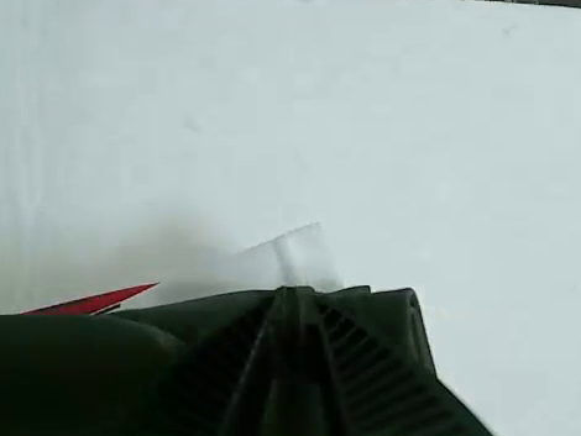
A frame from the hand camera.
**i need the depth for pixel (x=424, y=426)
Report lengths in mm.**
87 mm

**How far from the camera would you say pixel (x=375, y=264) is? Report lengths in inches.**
10.3 in

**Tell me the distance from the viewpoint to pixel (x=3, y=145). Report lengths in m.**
0.250 m

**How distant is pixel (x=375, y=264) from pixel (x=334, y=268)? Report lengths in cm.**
2.0 cm

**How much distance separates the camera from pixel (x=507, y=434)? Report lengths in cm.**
24.3 cm

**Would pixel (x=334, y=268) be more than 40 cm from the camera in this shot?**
no

